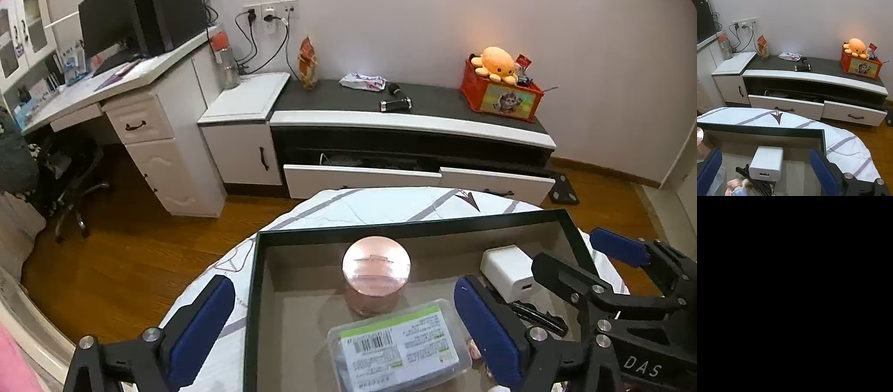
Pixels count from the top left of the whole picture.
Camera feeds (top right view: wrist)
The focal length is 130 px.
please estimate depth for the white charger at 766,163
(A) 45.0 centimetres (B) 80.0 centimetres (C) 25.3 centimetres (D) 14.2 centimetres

(D)

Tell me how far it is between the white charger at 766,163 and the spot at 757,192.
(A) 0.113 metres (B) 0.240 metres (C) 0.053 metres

(C)

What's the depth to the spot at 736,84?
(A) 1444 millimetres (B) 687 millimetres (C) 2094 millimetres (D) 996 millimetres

(D)

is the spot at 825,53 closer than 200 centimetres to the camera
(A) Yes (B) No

(A)

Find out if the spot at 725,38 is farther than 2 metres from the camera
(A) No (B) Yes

(A)

